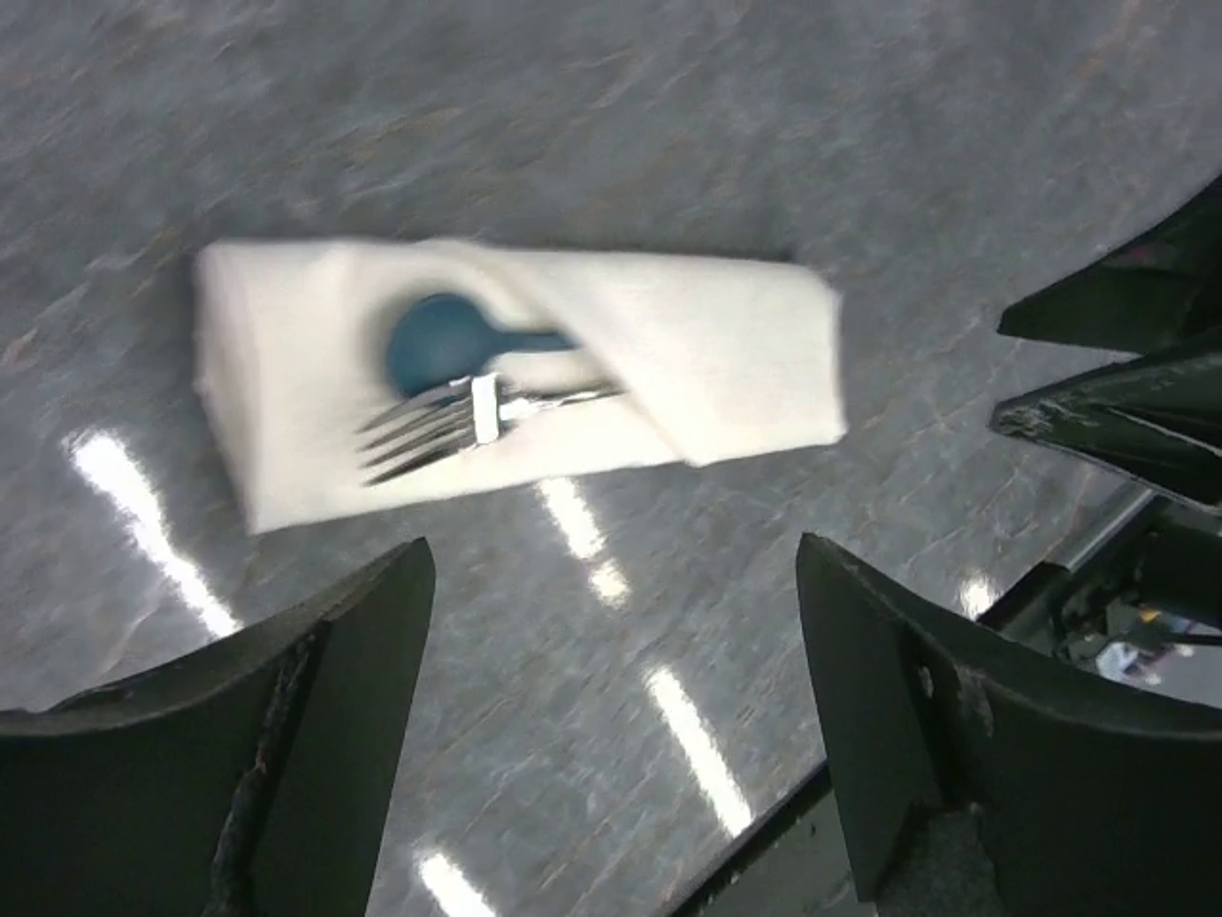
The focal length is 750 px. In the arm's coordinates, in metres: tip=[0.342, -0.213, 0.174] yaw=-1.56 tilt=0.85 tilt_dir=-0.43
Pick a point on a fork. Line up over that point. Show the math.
Fork: pixel (461, 415)
Where the gripper would land: (449, 465)
Error right in the picture ≈ 0.004 m
Error up in the picture ≈ 0.019 m
Picture right, in the arm's axes = (cos(yaw), sin(yaw)) = (cos(-1.56), sin(-1.56)) = (0.011, -1.000)
Picture up, in the arm's axes = (-sin(yaw), cos(yaw)) = (1.000, 0.011)
Move = error right * picture right + error up * picture up = 0.004 * (0.011, -1.000) + 0.019 * (1.000, 0.011) = (0.019, -0.004) m
New position = tip + move = (0.342, -0.213) + (0.019, -0.004) = (0.361, -0.217) m
Length of the move = sqrt(0.019^2 + (-0.004)^2) = 0.019 m
Lined up before the move (within 0.02 m)? 0.019 < 0.02, so yes
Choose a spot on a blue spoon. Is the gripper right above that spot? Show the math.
Blue spoon: pixel (443, 342)
Where the gripper would land: (449, 465)
Error right in the picture ≈ -0.003 m
Error up in the picture ≈ 0.044 m
Picture right, in the arm's axes = (cos(yaw), sin(yaw)) = (cos(-1.56), sin(-1.56)) = (0.011, -1.000)
Picture up, in the arm's axes = (-sin(yaw), cos(yaw)) = (1.000, 0.011)
Move = error right * picture right + error up * picture up = -0.003 * (0.011, -1.000) + 0.044 * (1.000, 0.011) = (0.044, 0.003) m
New position = tip + move = (0.342, -0.213) + (0.044, 0.003) = (0.386, -0.210) m
Length of the move = sqrt(0.044^2 + 0.003^2) = 0.044 m
Lined up (within 0.02 m)? 0.044 >= 0.02, so no
